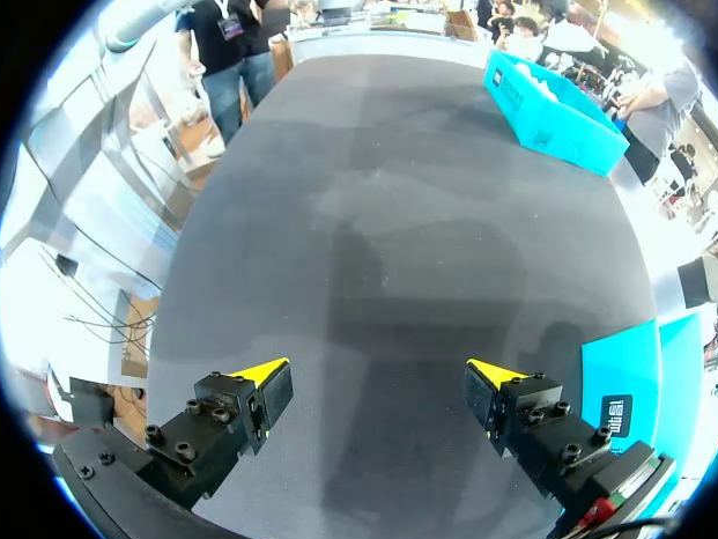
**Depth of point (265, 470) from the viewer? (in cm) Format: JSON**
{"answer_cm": 19.9}

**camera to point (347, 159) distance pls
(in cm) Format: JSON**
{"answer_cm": 37.9}

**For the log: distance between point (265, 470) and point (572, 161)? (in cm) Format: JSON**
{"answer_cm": 80.6}

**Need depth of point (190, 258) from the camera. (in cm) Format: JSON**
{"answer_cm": 32.3}

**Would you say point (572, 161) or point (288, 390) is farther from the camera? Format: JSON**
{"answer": "point (572, 161)"}

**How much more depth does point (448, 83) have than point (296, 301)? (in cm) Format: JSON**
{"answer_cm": 23.3}

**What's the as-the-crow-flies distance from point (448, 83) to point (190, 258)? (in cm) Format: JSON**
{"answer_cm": 75.9}

